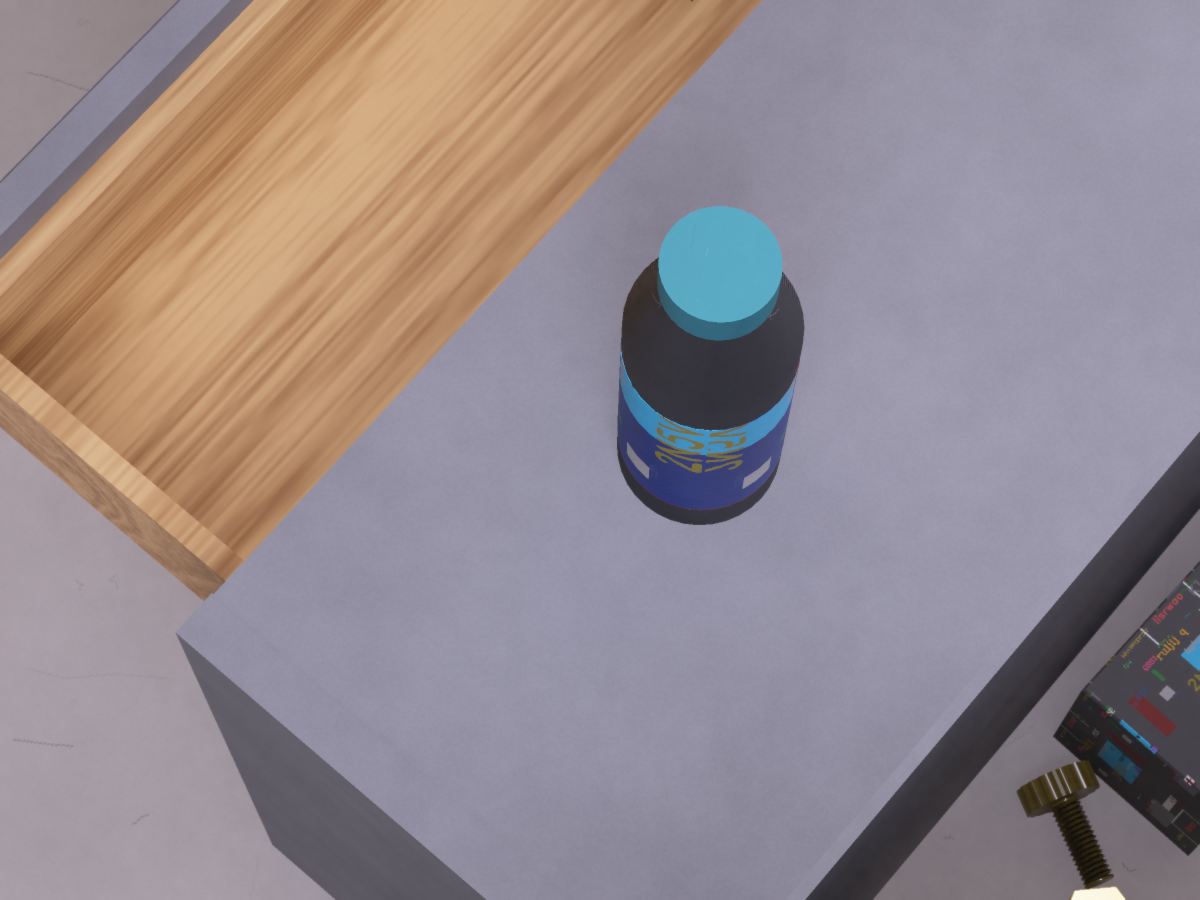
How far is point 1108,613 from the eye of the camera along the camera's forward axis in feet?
4.018

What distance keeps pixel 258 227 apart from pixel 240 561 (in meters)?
0.144

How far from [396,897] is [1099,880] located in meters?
0.281

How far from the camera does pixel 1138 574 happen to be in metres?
1.213

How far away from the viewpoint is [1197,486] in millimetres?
1138

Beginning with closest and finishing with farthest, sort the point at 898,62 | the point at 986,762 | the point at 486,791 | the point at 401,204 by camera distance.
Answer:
1. the point at 486,791
2. the point at 898,62
3. the point at 401,204
4. the point at 986,762

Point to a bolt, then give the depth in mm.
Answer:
(1069, 815), 1207 mm

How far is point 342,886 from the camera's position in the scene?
1.156 meters

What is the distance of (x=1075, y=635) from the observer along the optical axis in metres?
1.137

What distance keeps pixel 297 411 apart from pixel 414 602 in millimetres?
136

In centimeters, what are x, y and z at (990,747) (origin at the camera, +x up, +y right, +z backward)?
(-10.5, 13.8, -117.4)

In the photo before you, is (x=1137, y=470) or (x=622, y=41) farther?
(x=622, y=41)

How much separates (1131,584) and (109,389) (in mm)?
396

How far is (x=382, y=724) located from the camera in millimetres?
916

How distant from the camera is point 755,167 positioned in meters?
0.967

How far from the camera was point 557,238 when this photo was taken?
0.960 m

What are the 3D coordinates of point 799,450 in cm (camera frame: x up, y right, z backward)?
(0.0, 5.6, -94.1)

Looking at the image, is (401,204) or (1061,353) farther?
(401,204)
